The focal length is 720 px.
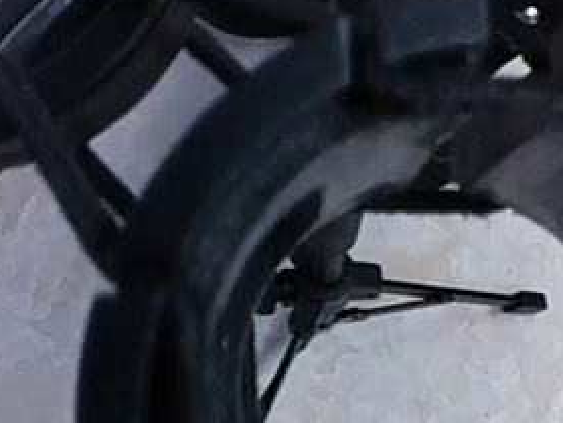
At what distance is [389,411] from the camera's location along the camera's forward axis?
1.063ft

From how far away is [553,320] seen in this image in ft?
1.110

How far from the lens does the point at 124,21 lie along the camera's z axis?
0.279 feet

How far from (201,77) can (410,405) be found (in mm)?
220

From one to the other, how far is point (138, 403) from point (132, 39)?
1.76 inches

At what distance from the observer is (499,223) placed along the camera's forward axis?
365mm

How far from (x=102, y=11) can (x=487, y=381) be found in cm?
29.0

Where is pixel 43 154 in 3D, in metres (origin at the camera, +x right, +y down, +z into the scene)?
(-0.026, -0.006, 0.074)

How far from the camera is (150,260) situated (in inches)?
2.49

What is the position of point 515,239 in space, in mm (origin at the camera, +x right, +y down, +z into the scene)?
(121, 13, 359)

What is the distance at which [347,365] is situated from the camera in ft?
1.100

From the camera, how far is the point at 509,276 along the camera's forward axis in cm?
35.0

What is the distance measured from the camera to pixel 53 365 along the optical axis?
343 mm

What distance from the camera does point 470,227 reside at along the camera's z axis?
364 millimetres

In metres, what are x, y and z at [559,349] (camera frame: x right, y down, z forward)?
(0.138, 0.067, 0.332)
